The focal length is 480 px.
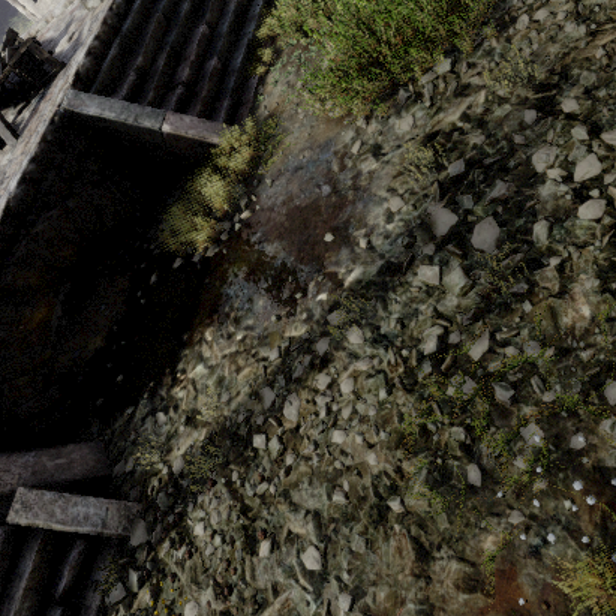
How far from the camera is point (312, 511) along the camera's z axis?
3613 millimetres

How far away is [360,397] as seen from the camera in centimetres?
366

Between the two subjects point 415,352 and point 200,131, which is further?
point 200,131

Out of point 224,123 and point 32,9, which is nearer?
point 224,123

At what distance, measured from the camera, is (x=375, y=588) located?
314 cm

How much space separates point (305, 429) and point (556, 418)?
6.12 feet

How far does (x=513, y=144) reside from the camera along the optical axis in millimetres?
3505

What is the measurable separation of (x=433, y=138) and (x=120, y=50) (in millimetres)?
4793

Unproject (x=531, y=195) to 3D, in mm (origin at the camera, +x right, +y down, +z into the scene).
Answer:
(1633, -825, 3273)

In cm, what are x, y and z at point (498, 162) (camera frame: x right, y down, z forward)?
(151, -115, 354)

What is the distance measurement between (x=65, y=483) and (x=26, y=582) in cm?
80

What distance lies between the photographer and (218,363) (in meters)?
4.86

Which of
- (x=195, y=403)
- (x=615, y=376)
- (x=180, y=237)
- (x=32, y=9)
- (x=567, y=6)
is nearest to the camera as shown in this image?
(x=615, y=376)

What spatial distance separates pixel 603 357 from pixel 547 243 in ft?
2.75

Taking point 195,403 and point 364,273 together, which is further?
point 195,403

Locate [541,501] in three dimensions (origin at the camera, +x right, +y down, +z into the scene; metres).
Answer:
(1.30, 1.05, 2.67)

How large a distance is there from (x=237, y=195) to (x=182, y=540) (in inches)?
134

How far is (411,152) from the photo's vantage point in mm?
4081

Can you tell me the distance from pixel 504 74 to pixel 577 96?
75 cm

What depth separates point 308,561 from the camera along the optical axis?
3.49 m

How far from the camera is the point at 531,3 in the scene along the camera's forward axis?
12.6ft

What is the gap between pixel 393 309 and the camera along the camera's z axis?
3732 millimetres

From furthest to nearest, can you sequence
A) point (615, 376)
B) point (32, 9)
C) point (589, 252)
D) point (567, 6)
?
1. point (32, 9)
2. point (567, 6)
3. point (589, 252)
4. point (615, 376)
